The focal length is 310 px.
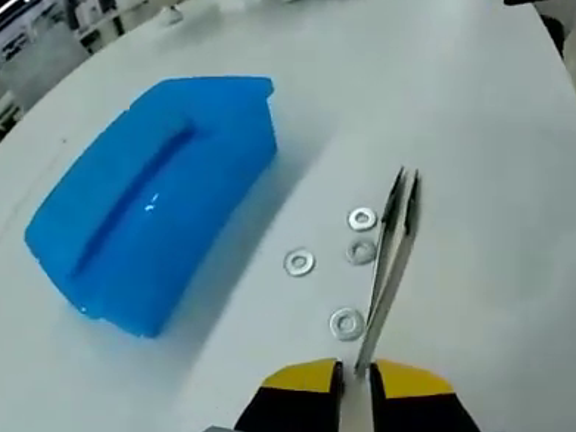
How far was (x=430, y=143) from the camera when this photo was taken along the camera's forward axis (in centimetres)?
19.3

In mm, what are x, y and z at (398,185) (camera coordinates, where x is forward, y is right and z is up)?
(177, 66, 19)

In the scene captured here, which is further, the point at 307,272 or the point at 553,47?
the point at 553,47

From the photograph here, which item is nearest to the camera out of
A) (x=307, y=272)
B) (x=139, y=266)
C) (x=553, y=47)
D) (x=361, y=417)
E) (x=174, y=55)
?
(x=361, y=417)

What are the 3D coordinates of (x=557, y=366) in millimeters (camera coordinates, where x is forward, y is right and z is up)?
(90, 118, -73)

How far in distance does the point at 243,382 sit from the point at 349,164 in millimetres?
143

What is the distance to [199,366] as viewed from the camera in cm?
13.8

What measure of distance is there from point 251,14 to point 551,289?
2.039 feet

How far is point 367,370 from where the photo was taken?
11.9 centimetres

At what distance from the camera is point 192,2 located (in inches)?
32.77

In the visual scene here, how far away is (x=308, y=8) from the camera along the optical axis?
1.534 feet

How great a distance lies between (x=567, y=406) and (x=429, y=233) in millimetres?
119

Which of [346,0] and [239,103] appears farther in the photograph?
[346,0]

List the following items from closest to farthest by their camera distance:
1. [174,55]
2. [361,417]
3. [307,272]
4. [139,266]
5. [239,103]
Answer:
[361,417] → [139,266] → [307,272] → [239,103] → [174,55]

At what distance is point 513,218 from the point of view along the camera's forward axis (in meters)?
0.143

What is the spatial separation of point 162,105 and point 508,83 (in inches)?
12.73

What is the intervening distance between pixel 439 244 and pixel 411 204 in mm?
28

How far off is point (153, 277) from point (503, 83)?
32.4cm

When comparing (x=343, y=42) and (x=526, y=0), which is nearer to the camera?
(x=526, y=0)

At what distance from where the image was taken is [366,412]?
0.109 m

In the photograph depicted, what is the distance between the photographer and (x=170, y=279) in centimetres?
15.2

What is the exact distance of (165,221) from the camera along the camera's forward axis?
5.57 inches

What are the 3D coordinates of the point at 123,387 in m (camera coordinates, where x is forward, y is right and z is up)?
(0.137, -0.098, -0.093)
